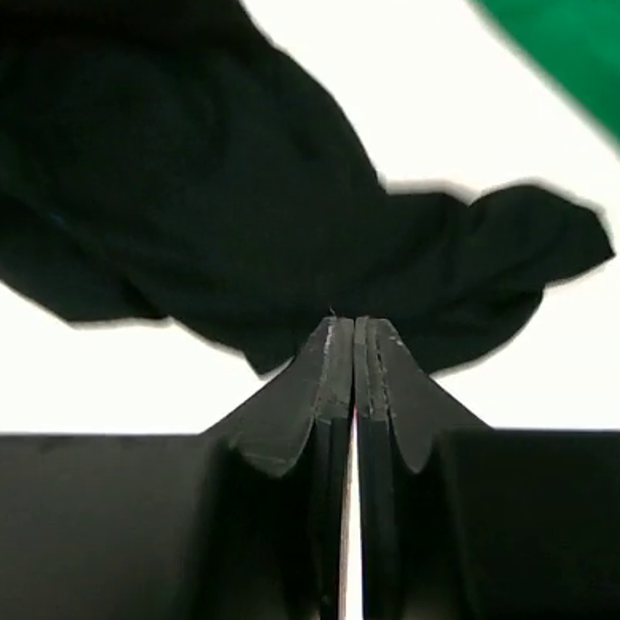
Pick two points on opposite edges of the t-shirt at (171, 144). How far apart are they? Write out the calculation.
Physical size ≈ 19.3 cm
Opposite edges: (53, 311), (256, 25)
Apparent size = √((256 − 53)² + (311 − 25)²) = 351 px
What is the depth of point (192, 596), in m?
0.036
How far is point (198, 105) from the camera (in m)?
0.305
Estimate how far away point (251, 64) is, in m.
0.324
